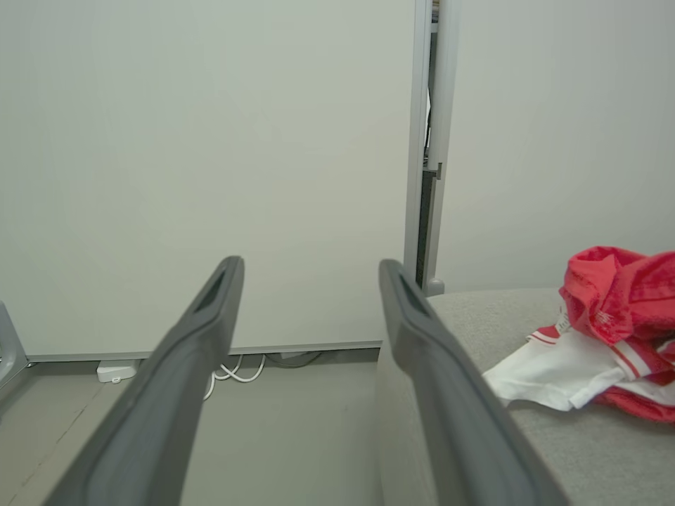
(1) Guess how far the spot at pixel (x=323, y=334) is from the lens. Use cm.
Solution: 84.1 cm.
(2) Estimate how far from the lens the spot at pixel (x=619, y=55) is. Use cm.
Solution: 64.2 cm.
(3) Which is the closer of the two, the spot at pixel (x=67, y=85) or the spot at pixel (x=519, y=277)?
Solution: The spot at pixel (x=67, y=85).
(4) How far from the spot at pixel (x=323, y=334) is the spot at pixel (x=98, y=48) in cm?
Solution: 74.4 cm.
